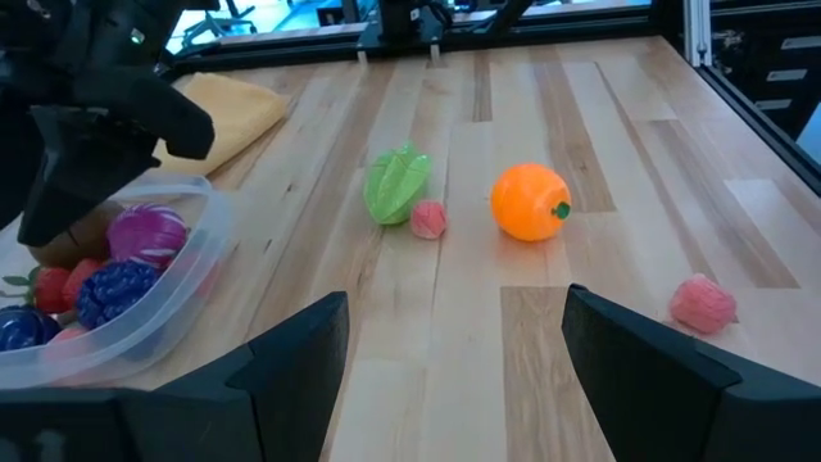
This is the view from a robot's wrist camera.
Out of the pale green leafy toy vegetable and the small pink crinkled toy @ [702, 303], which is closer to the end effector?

the small pink crinkled toy

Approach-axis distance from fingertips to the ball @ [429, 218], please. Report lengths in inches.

8.0 inches

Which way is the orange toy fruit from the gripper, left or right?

right

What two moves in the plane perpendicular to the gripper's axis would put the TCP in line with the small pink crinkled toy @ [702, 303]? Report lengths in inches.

right: 5.9 inches, then down: 2.3 inches

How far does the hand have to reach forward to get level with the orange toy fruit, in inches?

7.1 inches

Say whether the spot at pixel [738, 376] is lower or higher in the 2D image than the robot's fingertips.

lower

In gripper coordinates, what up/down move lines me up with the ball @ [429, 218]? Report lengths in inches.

down: 1.6 inches

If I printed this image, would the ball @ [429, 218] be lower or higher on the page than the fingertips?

higher

